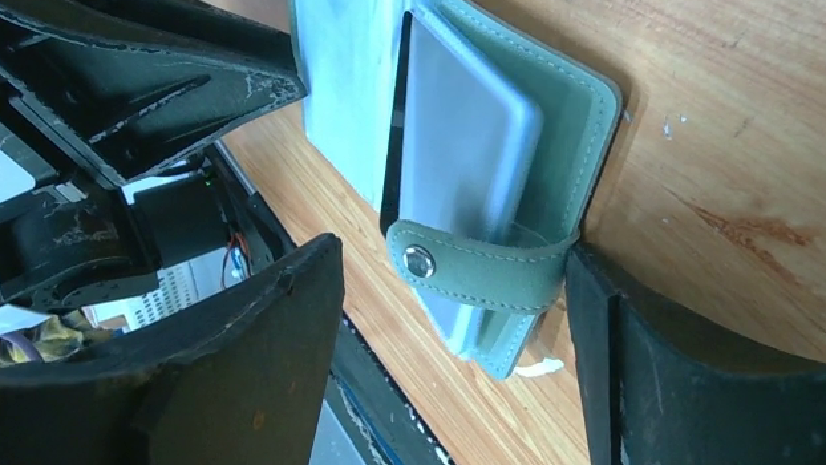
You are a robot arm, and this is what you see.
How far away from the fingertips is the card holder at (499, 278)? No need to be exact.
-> 2 centimetres
